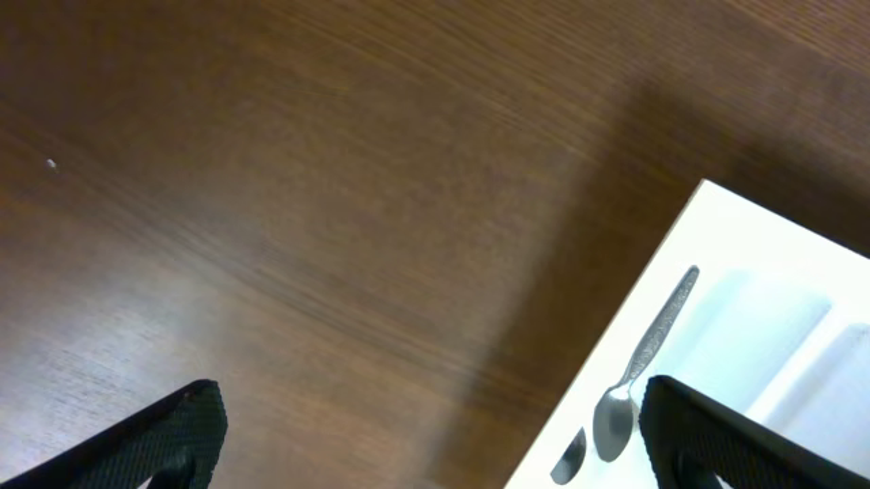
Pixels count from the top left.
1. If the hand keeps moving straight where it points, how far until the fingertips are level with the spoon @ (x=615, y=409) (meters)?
Around 0.143 m to go.
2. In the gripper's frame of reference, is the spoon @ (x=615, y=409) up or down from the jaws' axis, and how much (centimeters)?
Move 15.4 cm down.
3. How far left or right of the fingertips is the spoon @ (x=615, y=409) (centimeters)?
Probably 11.9 cm to the right.
